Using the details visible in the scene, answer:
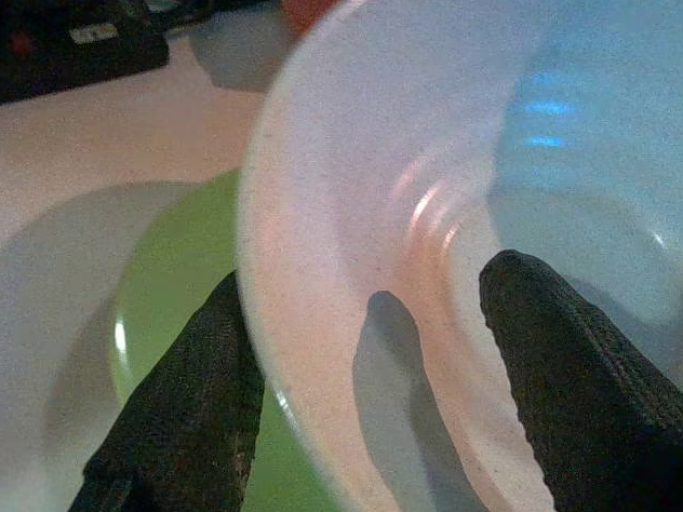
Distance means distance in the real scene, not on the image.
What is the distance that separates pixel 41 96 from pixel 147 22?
0.078 meters

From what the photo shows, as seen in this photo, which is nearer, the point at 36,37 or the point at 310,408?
the point at 310,408

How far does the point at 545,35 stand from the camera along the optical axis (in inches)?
4.96

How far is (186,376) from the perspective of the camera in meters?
0.067

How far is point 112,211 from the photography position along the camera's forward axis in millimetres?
206

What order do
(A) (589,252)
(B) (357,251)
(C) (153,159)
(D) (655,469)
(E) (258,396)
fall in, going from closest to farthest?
1. (D) (655,469)
2. (E) (258,396)
3. (B) (357,251)
4. (A) (589,252)
5. (C) (153,159)

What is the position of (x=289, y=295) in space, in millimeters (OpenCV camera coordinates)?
(-10, 7, 81)

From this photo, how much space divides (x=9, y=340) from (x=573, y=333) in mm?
190

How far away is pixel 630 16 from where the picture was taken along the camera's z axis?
0.123m

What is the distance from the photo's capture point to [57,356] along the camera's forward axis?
16.1 centimetres

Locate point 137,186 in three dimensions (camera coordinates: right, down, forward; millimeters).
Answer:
(-101, -34, 216)

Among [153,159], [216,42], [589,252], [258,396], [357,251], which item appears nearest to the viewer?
[258,396]

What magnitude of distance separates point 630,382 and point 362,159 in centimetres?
7.8

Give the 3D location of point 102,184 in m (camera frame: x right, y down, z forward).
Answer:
(-0.119, -0.036, 0.217)

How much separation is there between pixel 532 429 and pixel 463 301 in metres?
0.054

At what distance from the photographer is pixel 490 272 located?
0.099 meters

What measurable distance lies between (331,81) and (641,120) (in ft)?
0.333

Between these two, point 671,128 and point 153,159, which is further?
point 153,159

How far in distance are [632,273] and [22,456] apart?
0.203 metres

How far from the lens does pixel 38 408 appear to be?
15.0cm

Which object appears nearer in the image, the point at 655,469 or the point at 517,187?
the point at 655,469

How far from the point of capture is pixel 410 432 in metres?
0.090

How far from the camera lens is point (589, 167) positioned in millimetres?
140
